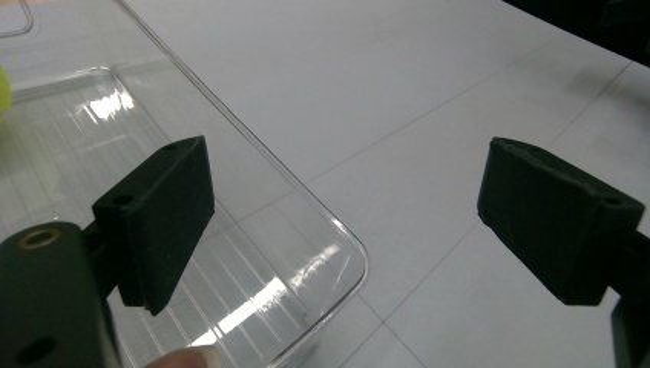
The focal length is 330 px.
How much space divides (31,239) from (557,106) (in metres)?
0.427

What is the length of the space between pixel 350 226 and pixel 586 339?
0.144 meters

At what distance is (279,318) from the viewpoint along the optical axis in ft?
0.522

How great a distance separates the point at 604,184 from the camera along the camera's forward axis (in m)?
0.069

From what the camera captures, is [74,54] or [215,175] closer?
[215,175]

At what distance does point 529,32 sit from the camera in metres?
0.482

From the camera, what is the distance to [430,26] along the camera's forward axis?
1.388ft

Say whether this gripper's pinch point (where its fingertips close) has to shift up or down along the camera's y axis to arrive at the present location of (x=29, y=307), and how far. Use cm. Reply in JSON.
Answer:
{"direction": "down", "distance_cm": 2.3}

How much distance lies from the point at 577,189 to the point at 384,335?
0.401 ft

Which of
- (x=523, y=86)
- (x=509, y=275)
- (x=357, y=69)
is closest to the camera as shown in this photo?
(x=509, y=275)

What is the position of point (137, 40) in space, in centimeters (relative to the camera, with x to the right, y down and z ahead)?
(-16.4, -12.5, 28.7)

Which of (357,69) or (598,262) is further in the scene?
(357,69)

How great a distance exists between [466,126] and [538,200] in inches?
9.28

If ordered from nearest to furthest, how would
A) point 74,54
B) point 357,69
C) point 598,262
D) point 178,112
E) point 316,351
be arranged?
point 598,262, point 316,351, point 178,112, point 74,54, point 357,69

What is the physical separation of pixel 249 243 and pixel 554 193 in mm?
145

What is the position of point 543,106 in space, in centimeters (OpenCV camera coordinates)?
(22.8, -8.1, 34.5)

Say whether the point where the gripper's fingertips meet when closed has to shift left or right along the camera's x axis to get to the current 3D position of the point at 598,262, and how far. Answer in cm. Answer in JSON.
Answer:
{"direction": "right", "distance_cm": 5.1}

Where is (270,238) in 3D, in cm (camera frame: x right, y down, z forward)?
(-3.0, 3.0, 18.6)

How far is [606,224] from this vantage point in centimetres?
6.5

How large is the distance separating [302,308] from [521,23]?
0.547m

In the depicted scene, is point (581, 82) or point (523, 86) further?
point (581, 82)

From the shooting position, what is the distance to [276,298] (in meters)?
0.166

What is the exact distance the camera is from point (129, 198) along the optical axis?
0.220ft

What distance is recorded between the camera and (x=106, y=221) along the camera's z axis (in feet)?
0.210

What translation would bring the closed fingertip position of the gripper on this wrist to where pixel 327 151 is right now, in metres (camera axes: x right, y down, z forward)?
(-0.003, -0.019, 0.133)

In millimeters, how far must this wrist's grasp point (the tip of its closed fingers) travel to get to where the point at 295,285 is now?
88

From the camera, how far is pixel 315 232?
195mm
